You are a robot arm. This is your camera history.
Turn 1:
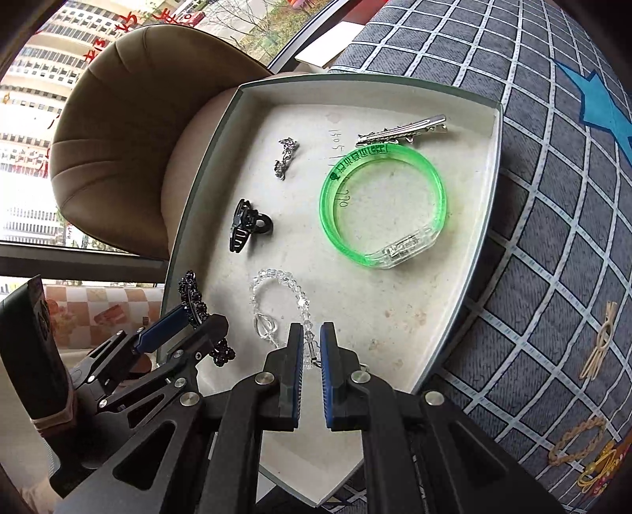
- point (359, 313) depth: 146 mm.
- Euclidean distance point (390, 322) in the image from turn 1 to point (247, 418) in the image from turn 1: 104 mm.
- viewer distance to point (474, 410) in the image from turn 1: 109 mm.
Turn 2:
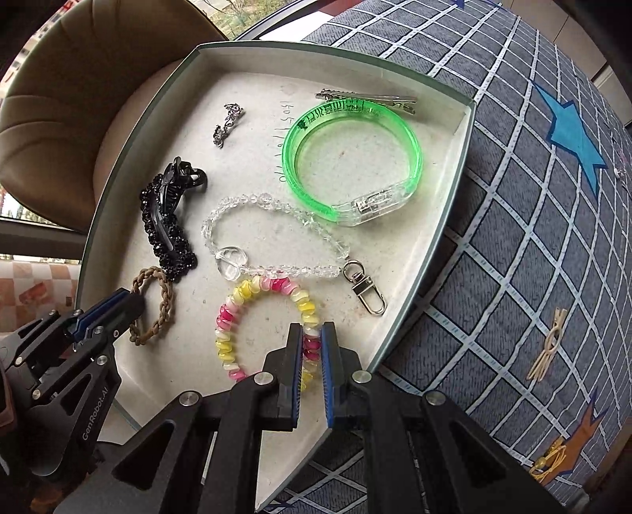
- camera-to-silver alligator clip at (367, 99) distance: 120 mm.
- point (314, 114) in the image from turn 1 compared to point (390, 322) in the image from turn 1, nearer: Point (390, 322) in the image from turn 1.
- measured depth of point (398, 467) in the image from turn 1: 39 mm.
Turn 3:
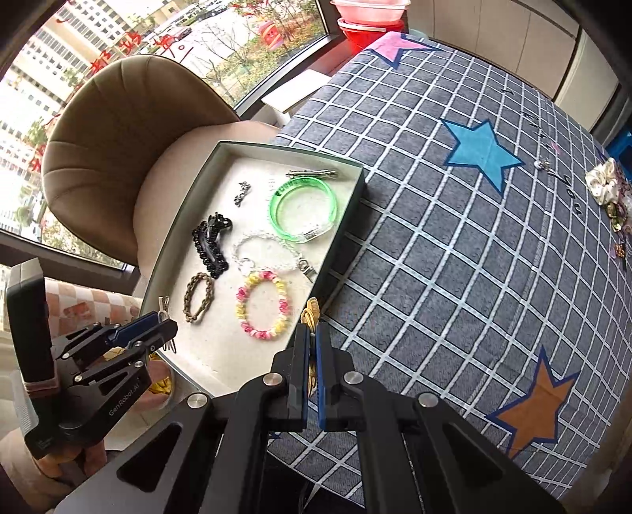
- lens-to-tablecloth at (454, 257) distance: 221 mm.
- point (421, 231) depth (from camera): 238 mm.
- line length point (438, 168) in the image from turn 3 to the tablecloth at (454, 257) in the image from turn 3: 110 mm.
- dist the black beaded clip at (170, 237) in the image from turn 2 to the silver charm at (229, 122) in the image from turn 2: 89 mm.
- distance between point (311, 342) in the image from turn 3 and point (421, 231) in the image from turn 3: 187 mm.
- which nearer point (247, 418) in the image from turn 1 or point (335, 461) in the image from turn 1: Point (247, 418) in the image from turn 1.
